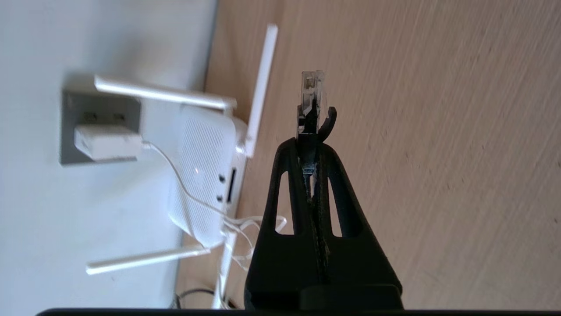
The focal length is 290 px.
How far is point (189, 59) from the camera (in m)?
0.408
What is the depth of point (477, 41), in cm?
24.1
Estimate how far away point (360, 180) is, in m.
0.316
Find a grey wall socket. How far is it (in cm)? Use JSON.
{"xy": [70, 131], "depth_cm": 32.5}
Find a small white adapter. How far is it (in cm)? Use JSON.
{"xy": [107, 142], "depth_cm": 32.7}
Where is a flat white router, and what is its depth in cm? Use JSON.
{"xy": [200, 175], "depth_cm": 42.2}
